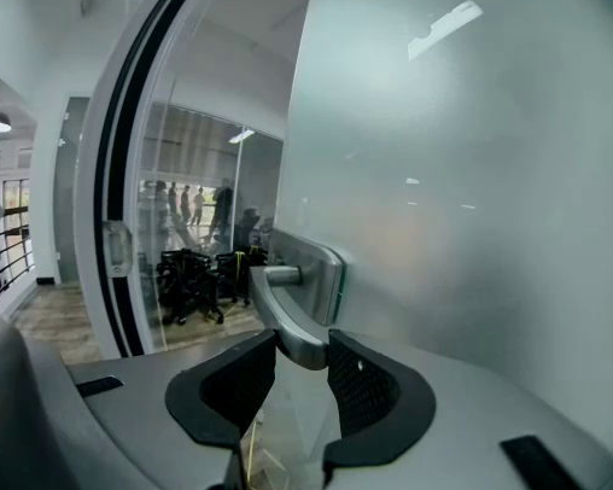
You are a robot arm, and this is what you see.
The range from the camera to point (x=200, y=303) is 145 cm.
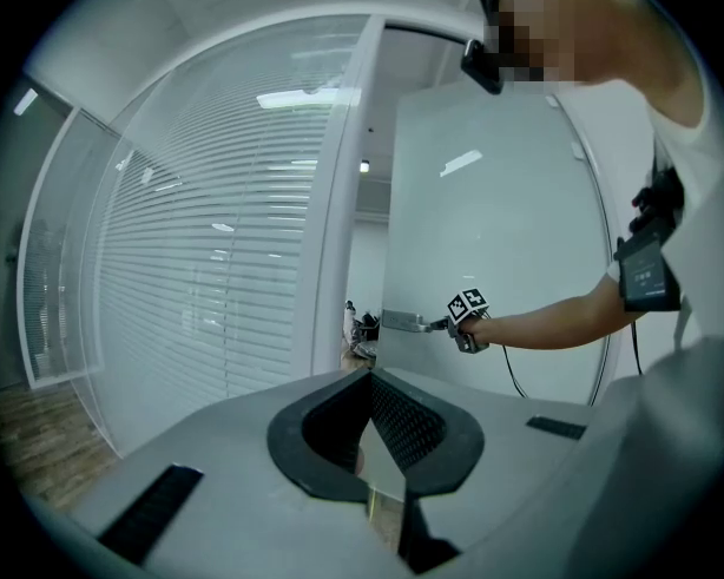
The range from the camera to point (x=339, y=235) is 33 cm.
